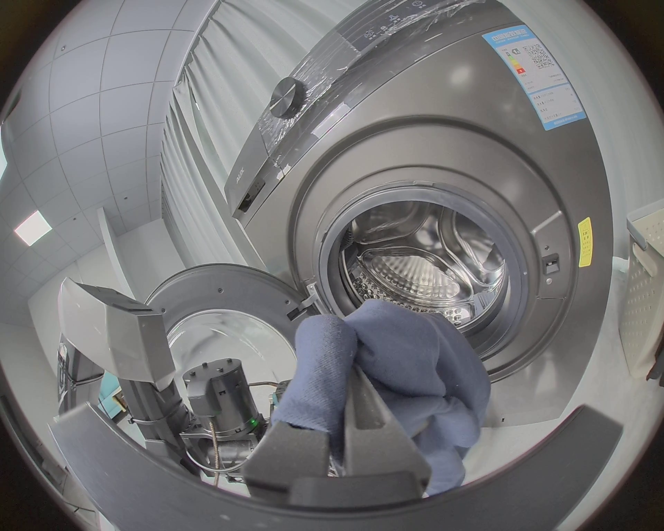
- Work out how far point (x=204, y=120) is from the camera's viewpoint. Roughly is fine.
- Close to 99cm.
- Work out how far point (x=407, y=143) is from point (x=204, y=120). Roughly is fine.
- roughly 170cm
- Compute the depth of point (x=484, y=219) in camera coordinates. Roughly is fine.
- It's about 15cm away.
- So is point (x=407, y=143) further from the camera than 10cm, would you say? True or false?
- True.
